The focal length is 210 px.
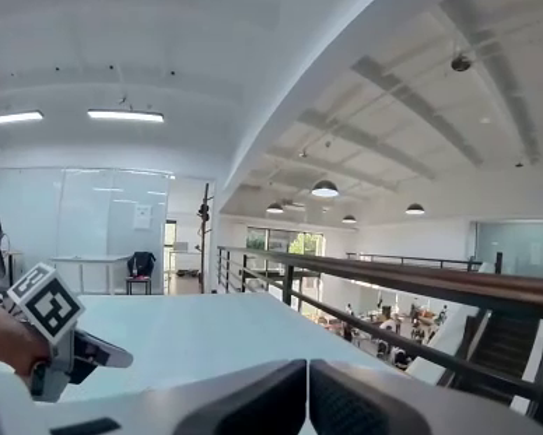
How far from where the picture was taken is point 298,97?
59.10 inches

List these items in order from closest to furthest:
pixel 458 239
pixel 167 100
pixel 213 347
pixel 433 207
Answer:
1. pixel 213 347
2. pixel 167 100
3. pixel 458 239
4. pixel 433 207

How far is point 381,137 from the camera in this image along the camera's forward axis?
4.486 metres

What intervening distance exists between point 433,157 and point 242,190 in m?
5.187

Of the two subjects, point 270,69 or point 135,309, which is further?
point 270,69

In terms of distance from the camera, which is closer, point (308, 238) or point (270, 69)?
point (270, 69)

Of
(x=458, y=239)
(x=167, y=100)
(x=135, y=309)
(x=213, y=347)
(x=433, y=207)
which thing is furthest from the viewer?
(x=433, y=207)

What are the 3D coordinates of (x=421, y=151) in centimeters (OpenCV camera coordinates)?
(364.8, -179.1, 448.4)

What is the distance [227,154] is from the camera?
4612 mm

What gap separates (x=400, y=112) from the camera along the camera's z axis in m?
3.468

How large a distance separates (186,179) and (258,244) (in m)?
2.685

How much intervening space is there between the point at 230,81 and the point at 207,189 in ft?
7.003

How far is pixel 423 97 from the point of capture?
295.0cm

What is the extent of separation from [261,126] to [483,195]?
5.663 meters

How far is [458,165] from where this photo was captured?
4.542 m

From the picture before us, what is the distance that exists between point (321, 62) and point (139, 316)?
5.151 feet

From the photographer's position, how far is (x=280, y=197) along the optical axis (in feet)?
21.057

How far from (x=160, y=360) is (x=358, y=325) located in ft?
2.124

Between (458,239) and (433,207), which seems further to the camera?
(433,207)

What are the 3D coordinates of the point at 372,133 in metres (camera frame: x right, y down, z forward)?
(2.213, -1.974, 4.397)

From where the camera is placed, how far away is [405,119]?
362.8 centimetres

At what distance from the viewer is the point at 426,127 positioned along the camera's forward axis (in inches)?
143.40

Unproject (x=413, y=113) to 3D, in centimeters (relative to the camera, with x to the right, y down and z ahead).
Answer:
(258.5, -208.9, 338.1)
